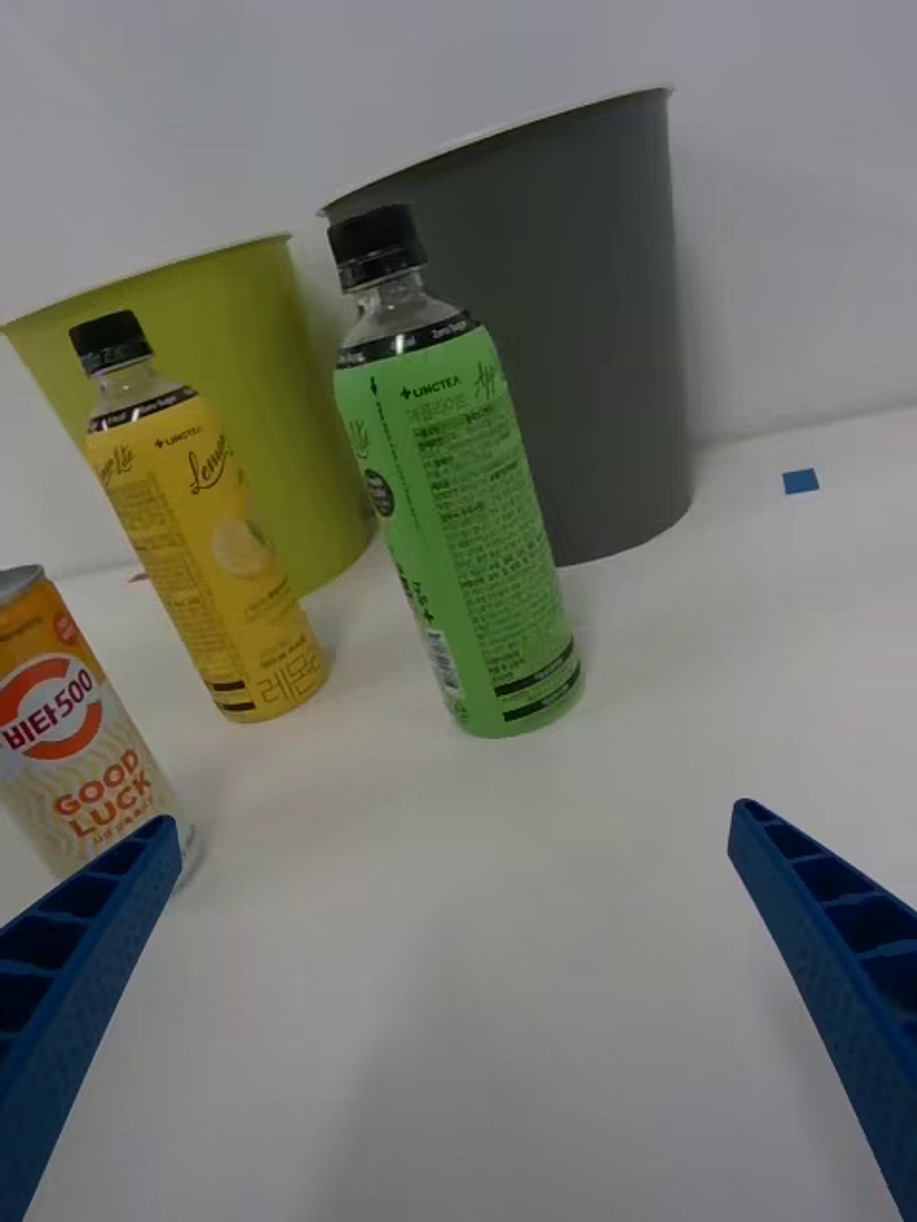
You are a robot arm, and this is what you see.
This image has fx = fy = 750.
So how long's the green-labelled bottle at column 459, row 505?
about 193 mm

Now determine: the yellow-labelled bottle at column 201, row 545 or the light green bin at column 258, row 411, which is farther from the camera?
the light green bin

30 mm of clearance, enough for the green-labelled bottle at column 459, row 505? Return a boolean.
false

